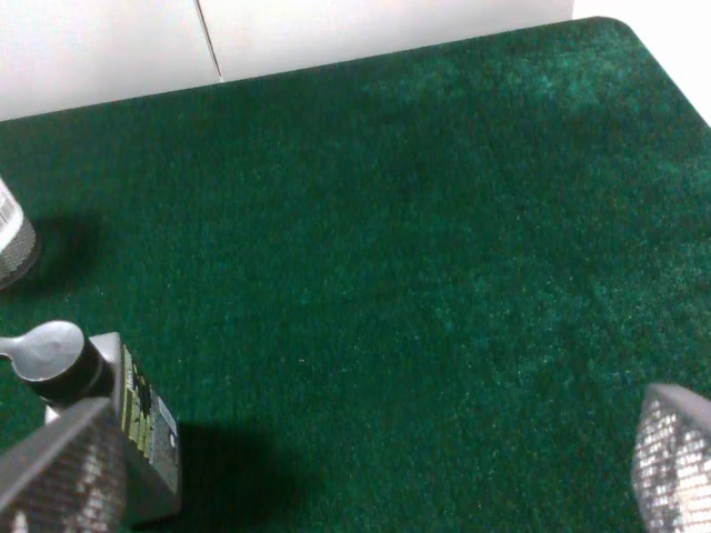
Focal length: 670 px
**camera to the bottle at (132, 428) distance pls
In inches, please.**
about 12.9 in

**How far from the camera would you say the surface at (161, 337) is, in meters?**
about 0.467 m

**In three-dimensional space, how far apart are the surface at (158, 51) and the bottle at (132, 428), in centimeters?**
about 44.8 cm

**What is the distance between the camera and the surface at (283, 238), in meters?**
about 0.515 m

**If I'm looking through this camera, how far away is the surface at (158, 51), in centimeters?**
about 65.9 cm

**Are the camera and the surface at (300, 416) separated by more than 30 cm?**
yes

